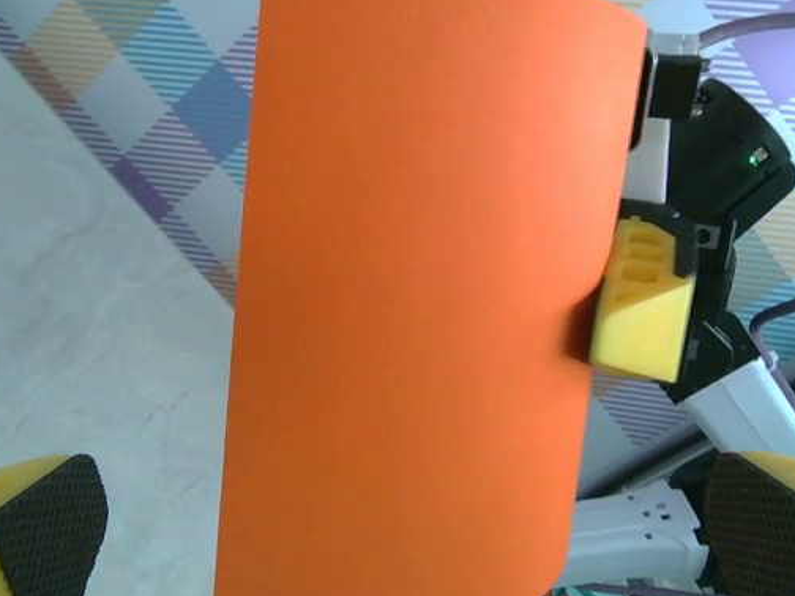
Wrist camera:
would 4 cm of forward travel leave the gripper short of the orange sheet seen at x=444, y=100 Yes.
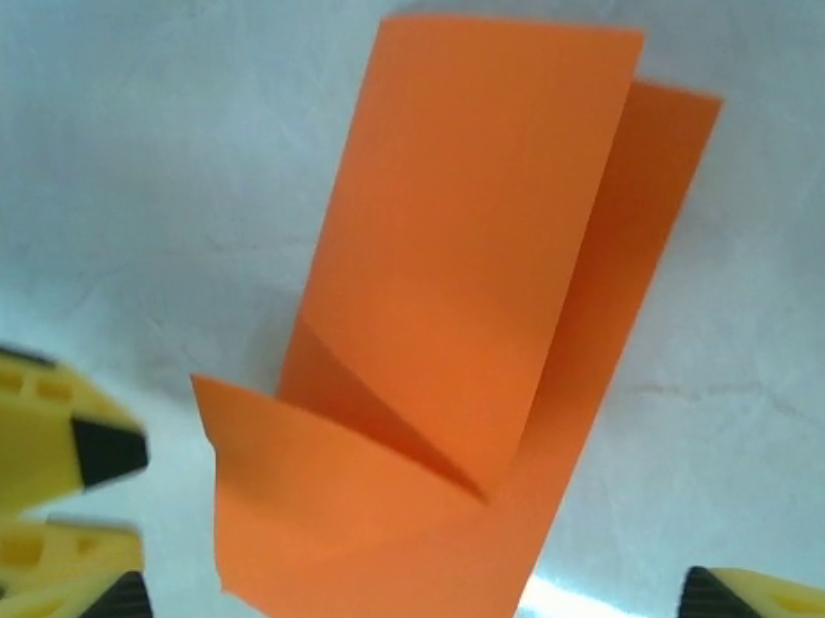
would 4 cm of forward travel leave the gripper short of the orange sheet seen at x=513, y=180 Yes.
